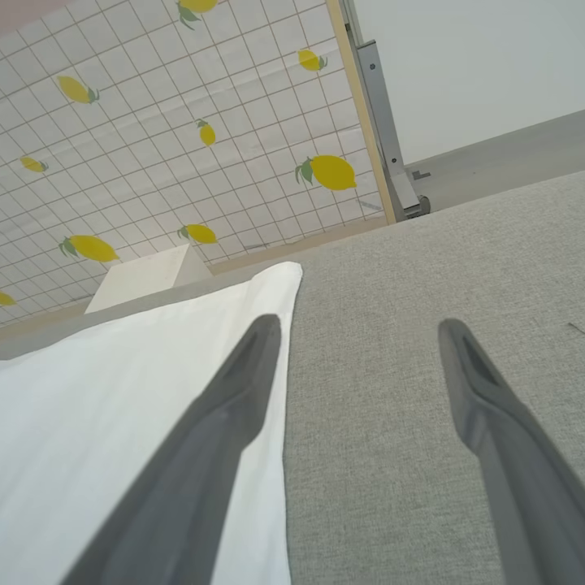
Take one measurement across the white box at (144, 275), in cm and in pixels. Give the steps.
True span ≈ 23.5 cm
Opposite edges: (97, 290), (201, 259)
Apparent span = √((201 − 97)² + (290 − 259)²) = 109 px
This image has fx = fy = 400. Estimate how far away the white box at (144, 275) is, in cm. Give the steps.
Distance = focal length × true span / apparent span = 400 × 23.5 / 109 = 86.2 cm
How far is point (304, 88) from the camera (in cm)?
68.4
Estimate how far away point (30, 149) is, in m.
0.732
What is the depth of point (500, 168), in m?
0.959
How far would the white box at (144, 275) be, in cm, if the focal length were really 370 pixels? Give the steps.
Distance = focal length × true span / apparent span = 370 × 23.5 / 109 = 79.8 cm
